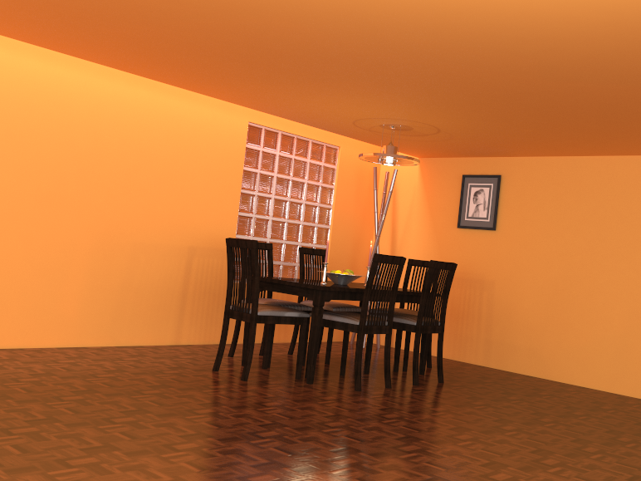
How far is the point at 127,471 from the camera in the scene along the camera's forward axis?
93.6 inches

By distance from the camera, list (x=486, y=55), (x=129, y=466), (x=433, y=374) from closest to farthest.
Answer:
(x=129, y=466), (x=486, y=55), (x=433, y=374)

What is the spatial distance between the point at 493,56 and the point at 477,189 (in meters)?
2.98

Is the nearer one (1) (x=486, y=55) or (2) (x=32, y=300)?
(1) (x=486, y=55)

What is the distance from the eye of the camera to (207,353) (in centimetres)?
507

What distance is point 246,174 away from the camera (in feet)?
18.7

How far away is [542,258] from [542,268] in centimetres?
8

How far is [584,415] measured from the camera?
14.0 ft

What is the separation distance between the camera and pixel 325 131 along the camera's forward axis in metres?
6.30

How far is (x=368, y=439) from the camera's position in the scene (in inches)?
123

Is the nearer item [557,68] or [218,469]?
[218,469]

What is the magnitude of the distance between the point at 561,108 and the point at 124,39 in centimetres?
238

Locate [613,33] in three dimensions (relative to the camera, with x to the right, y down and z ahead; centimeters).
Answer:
(111, -79, 279)

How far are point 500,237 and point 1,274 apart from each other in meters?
3.73

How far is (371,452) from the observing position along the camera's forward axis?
294 centimetres

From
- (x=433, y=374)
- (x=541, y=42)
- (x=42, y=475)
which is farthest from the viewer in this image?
(x=433, y=374)

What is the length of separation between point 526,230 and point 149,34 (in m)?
3.50

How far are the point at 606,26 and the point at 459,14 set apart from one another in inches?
21.4

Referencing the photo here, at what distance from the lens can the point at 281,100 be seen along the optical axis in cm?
473

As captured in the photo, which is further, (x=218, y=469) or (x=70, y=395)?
(x=70, y=395)

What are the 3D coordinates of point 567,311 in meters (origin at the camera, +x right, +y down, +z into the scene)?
(1.86, 0.53, 5.56)

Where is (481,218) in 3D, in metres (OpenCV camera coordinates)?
(1.34, -0.19, 6.09)

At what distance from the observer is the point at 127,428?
9.53 feet
